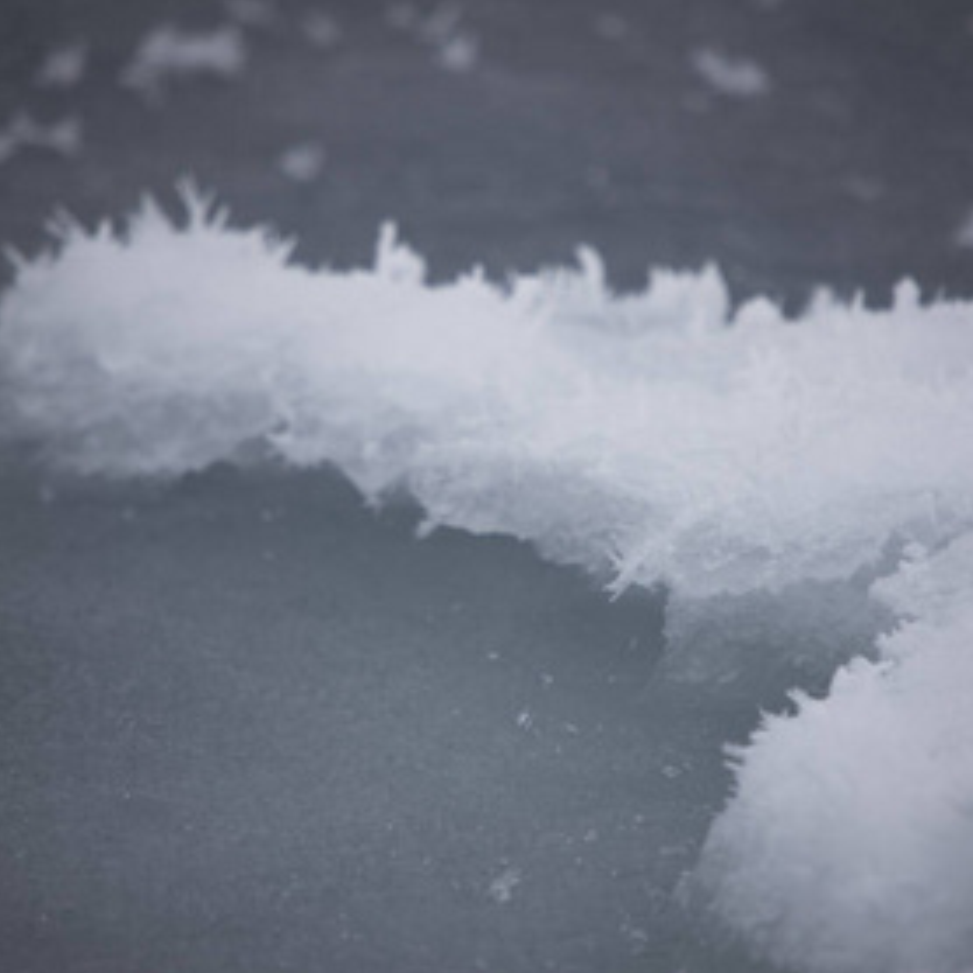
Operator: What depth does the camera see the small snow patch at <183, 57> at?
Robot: ~30.7 inches
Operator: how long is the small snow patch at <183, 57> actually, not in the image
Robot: ~1.9 inches
